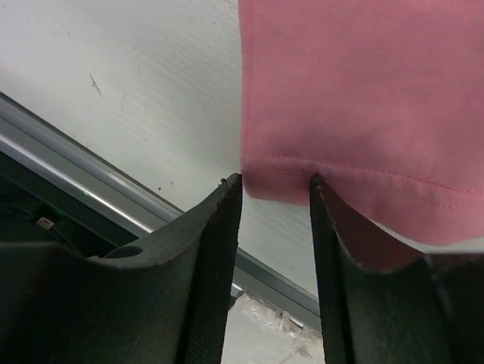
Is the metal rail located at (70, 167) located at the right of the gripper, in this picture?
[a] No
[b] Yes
a
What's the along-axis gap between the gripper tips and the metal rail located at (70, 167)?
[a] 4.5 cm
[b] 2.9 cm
b
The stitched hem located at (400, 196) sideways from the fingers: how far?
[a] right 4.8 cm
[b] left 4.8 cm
a
